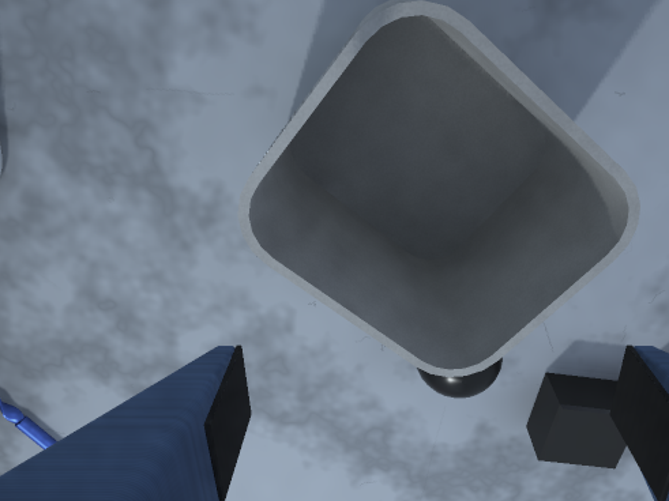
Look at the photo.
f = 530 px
Distance from the block near (575,422) to point (642,285)?
1) 28.6 cm 2) 7.5 cm 3) 56.0 cm 4) 14.6 cm
2)
What's the camera's distance to the bin near (435,194)?
1) 11.1 cm 2) 23.1 cm
2)
How far are point (485,321) and the bin near (435,194) from each other?
1) 10.1 cm 2) 7.0 cm 3) 14.6 cm
2)
Say the depth of the block near (575,422).
1) 25.0 cm 2) 52.7 cm
1)
Which one's nearer, point (244,198) or point (176,194)?
1) point (176,194) 2) point (244,198)
2)
Between point (176,194) and point (244,198), what's the distance?
1) 10.3 cm 2) 17.4 cm
1)
